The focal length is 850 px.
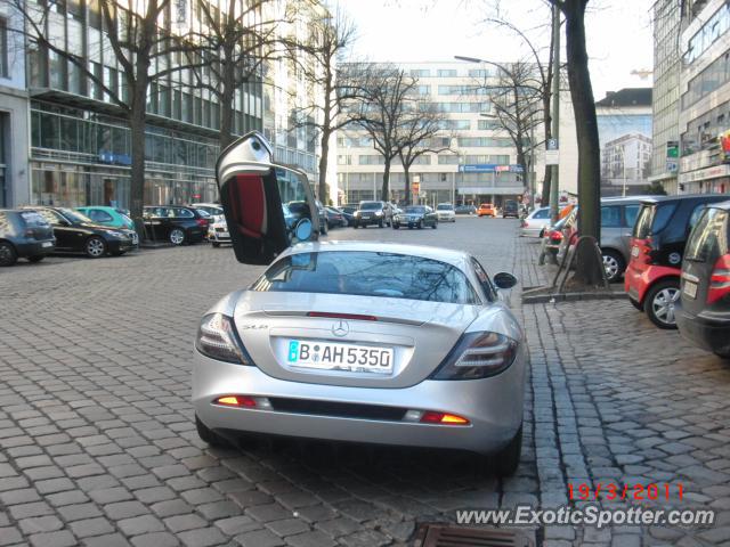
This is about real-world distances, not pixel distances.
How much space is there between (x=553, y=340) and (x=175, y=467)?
5.90 meters

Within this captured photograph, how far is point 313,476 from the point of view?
15.6 ft

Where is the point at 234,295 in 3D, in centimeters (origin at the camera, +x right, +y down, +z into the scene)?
(-80, 14, 521)

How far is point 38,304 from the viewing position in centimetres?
1252

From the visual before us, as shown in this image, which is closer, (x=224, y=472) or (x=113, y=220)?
(x=224, y=472)

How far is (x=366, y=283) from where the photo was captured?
518cm

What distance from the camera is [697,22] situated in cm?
5681

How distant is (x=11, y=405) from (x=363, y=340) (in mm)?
3242

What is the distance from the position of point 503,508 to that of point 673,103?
257ft

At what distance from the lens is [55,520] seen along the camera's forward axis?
158 inches

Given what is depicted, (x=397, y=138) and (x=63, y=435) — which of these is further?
(x=397, y=138)

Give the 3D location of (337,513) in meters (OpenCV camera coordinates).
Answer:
(-0.14, 1.19, 4.20)

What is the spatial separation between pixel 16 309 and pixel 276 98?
204 ft

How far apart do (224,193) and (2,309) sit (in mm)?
4630

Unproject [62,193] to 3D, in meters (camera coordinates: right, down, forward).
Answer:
(-13.68, -3.63, 38.22)

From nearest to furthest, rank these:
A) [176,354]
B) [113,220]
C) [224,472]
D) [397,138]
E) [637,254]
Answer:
[224,472], [176,354], [637,254], [113,220], [397,138]

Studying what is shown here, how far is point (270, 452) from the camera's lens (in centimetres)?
517

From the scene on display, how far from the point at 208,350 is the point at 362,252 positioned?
1.45m

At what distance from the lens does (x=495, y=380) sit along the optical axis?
4.35m

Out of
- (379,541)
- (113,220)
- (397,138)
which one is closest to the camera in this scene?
(379,541)

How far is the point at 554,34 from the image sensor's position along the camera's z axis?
25688 mm

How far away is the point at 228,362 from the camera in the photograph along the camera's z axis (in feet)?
14.8

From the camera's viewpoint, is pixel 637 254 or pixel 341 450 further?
pixel 637 254
